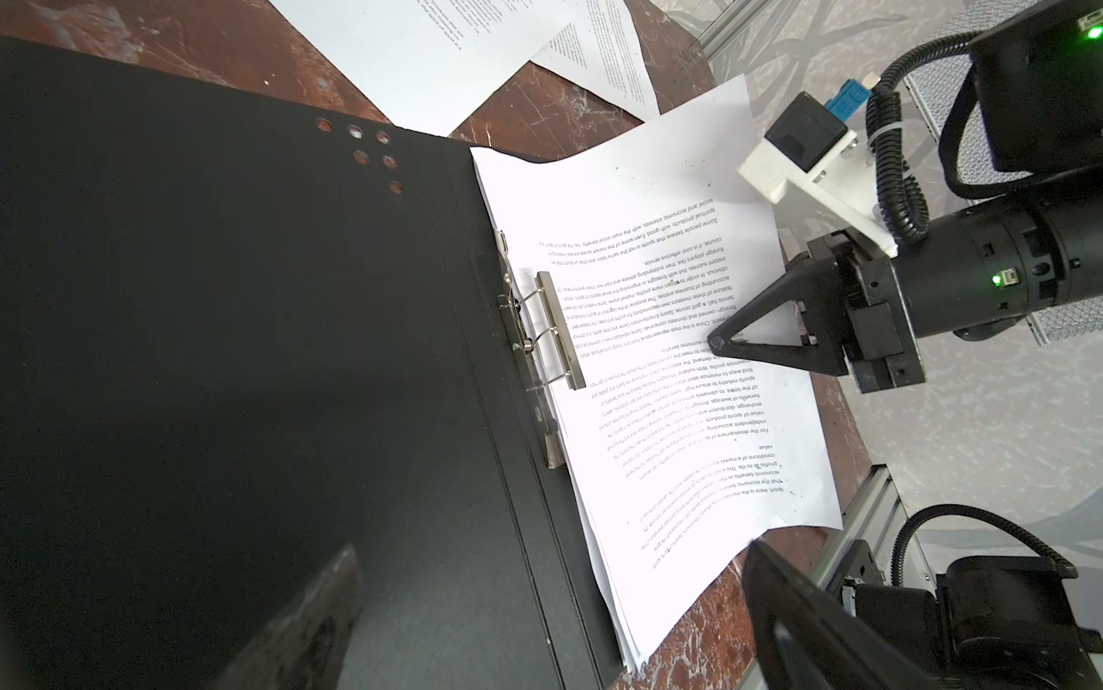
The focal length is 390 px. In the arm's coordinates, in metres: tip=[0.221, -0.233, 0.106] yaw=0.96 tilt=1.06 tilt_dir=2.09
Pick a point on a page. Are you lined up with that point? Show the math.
Page: pixel (427, 56)
Spot straight below the gripper: (409, 556)
Gap right in the picture: about -0.033 m (measured in the arm's xy plane; from this camera angle, the point appears right of the landing spot)
Gap up in the picture: about 0.281 m
Picture right, in the arm's axes = (cos(yaw), sin(yaw)) = (cos(0.96), sin(0.96)) = (0.574, 0.819)
Picture up, in the arm's axes = (-sin(yaw), cos(yaw)) = (-0.819, 0.574)
Move = gap right * picture right + gap up * picture up = -0.033 * (0.574, 0.819) + 0.281 * (-0.819, 0.574) = (-0.249, 0.134) m
Goal = tip + move = (0.221, -0.233) + (-0.249, 0.134) = (-0.028, -0.099) m
Distance to move = sqrt((-0.249)^2 + 0.134^2) = 0.283 m
Lined up (within 0.02 m)? 0.283 >= 0.02, so no
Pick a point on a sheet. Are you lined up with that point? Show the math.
Sheet: pixel (695, 434)
Spot straight below the gripper: (409, 556)
Gap right in the picture: about 0.206 m
Gap up in the picture: about 0.073 m
Picture right, in the arm's axes = (cos(yaw), sin(yaw)) = (cos(0.96), sin(0.96)) = (0.574, 0.819)
Picture up, in the arm's axes = (-sin(yaw), cos(yaw)) = (-0.819, 0.574)
Move = gap right * picture right + gap up * picture up = 0.206 * (0.574, 0.819) + 0.073 * (-0.819, 0.574) = (0.058, 0.211) m
Goal = tip + move = (0.221, -0.233) + (0.058, 0.211) = (0.279, -0.022) m
Distance to move = sqrt(0.058^2 + 0.211^2) = 0.219 m
Lined up (within 0.02 m)? 0.219 >= 0.02, so no
